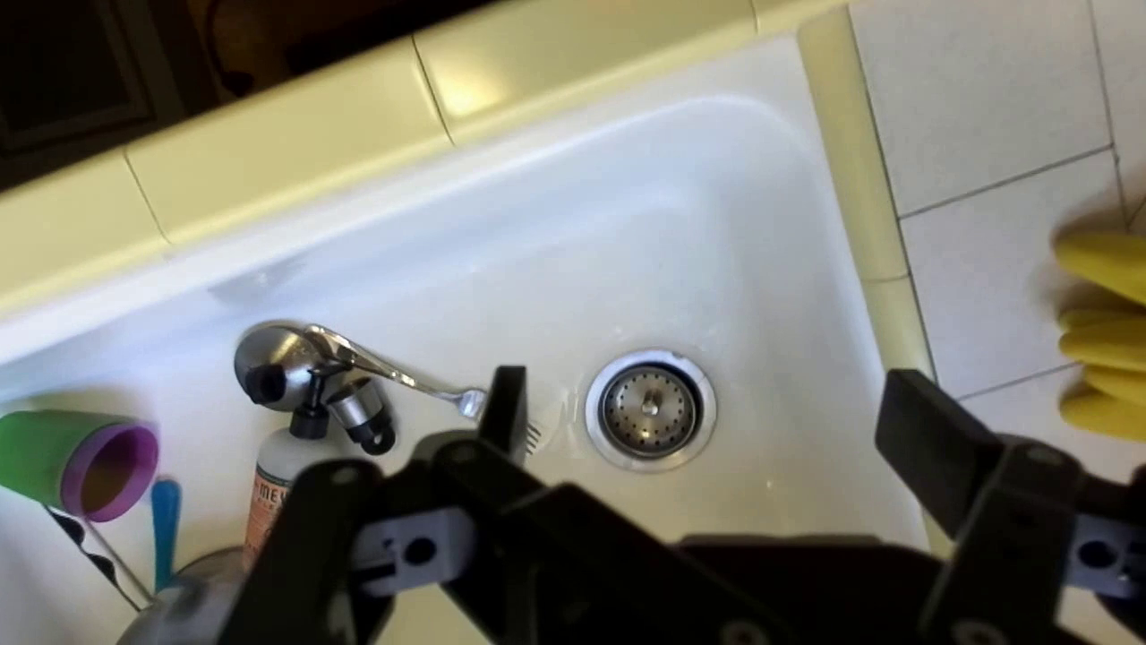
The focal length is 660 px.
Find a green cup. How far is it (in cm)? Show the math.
Location: (108, 467)
Endpoints: (72, 517), (81, 412)
Size in the image = √((81 - 72)² + (517 - 412)²) = 105 px
True size ≈ 8.4 cm
Distance from the camera = focal length × true size / size in the image = 660 × 8.4 / 105 = 52.8 cm
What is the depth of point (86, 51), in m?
1.30
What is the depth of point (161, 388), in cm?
54.6
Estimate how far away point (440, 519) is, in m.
0.11
